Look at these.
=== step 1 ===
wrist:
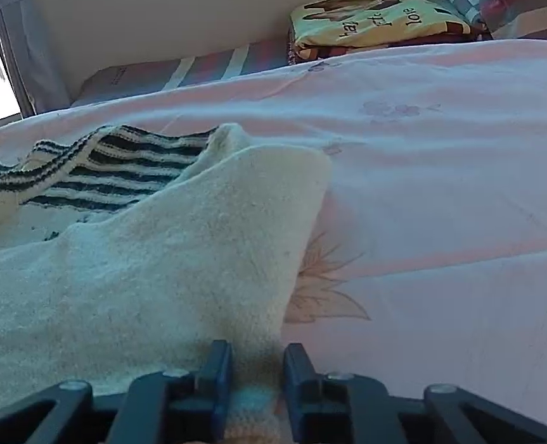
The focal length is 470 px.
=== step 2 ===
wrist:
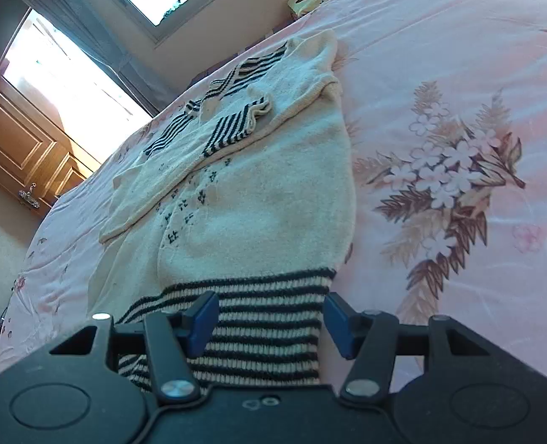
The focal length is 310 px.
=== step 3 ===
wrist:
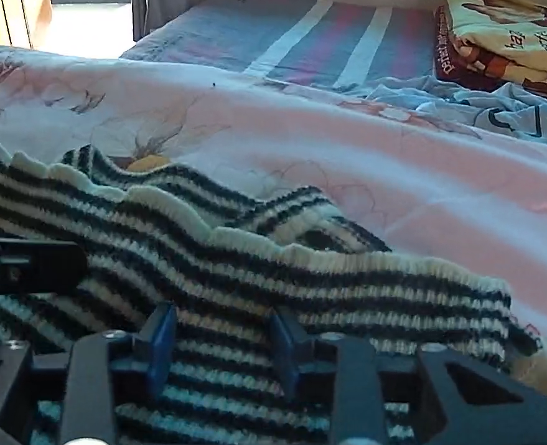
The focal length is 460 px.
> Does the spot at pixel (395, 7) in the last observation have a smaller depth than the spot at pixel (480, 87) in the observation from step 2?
No
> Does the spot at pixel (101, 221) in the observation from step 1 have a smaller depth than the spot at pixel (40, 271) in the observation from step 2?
Yes
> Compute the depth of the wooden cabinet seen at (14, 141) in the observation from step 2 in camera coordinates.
1741 mm
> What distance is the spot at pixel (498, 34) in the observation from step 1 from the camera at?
1045 mm
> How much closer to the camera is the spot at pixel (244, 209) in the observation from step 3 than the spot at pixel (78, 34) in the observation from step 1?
1542 mm
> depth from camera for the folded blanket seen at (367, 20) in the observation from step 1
1195 mm
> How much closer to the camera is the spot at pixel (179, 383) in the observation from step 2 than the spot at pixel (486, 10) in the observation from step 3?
1066 mm
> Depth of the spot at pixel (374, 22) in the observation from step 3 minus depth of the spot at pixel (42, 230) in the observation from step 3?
1136 mm
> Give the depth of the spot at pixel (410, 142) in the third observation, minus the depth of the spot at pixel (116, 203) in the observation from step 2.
-244 mm
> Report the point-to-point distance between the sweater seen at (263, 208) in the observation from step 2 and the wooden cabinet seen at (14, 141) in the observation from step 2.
2527 mm
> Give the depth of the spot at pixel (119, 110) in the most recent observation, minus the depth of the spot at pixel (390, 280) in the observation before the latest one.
114 mm
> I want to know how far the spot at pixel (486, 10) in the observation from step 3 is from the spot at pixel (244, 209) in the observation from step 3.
1261 mm
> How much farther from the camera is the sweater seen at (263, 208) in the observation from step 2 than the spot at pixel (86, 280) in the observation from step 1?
78 mm
